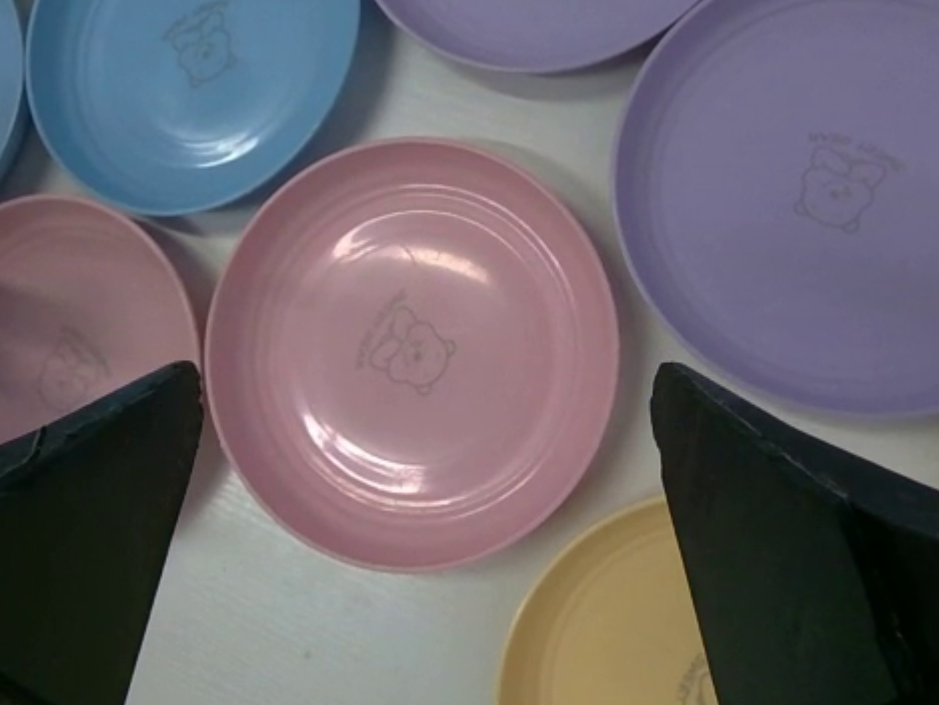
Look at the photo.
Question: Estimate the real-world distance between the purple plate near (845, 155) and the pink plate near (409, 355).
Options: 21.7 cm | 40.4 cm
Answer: 21.7 cm

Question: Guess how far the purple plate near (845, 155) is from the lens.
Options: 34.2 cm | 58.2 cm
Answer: 34.2 cm

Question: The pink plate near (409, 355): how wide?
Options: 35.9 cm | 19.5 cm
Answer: 19.5 cm

